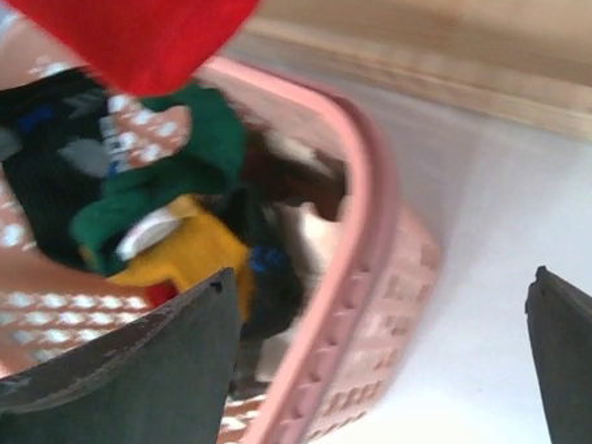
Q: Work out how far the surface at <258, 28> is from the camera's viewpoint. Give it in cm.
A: 43.4 centimetres.
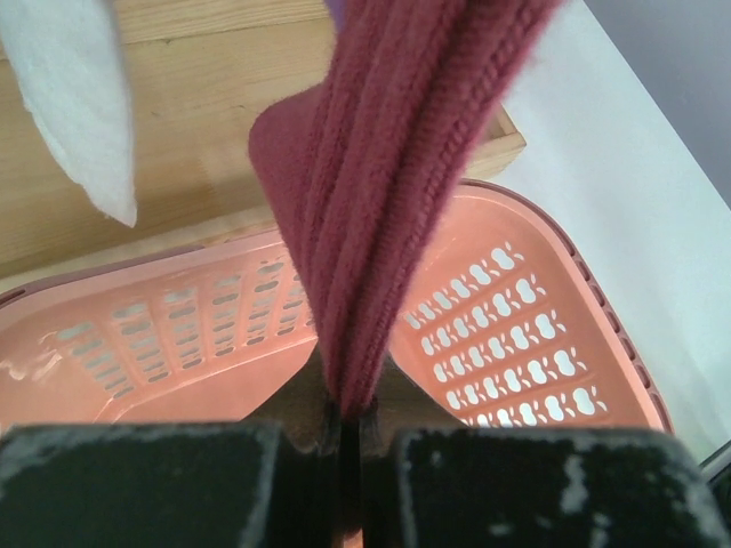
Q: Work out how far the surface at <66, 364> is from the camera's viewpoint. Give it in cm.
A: 22.3 centimetres.
